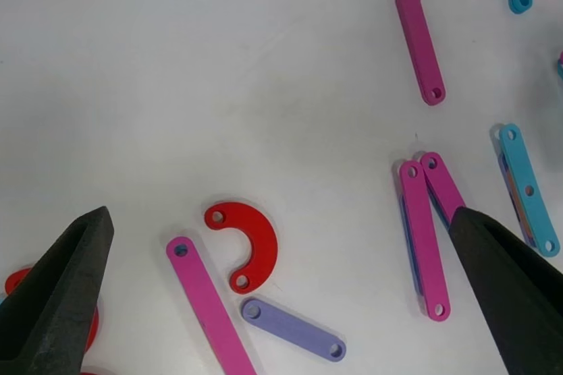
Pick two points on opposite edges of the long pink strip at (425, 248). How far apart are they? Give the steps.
True size ≈ 13.1 cm
Edges: (408, 160), (439, 320)
Size in the image = √((439 - 408)² + (320 - 160)²) = 163 px
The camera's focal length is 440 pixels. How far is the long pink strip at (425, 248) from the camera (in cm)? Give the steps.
Distance from the camera = focal length · true size / size in the image = 440 · 13.1 / 163 = 35.4 cm
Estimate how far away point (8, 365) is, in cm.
7.5
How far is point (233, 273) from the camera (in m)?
0.319
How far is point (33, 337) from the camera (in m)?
0.081
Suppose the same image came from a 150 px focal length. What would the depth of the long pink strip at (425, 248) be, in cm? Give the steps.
Distance from the camera = focal length · true size / size in the image = 150 · 13.1 / 163 = 12.1 cm
